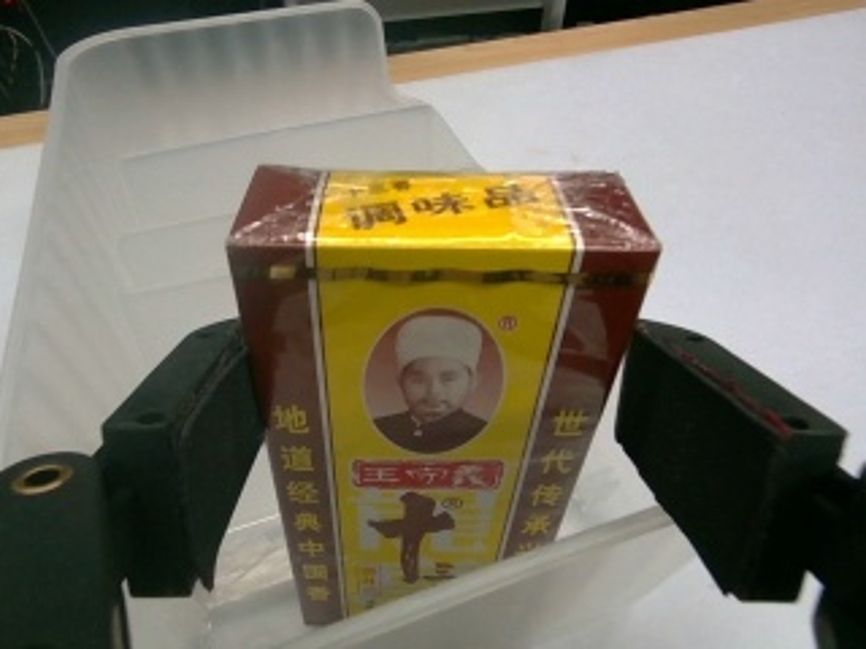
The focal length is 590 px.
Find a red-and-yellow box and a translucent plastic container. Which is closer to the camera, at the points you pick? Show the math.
Red-and-yellow box: at (442, 290), depth: about 7.8 cm
Translucent plastic container: at (204, 98), depth: about 24.3 cm
Comparison: 7.8 < 24.3
Closer to the camera: red-and-yellow box
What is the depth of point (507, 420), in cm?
9.2
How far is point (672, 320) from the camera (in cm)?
23.9
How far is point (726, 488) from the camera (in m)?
0.071
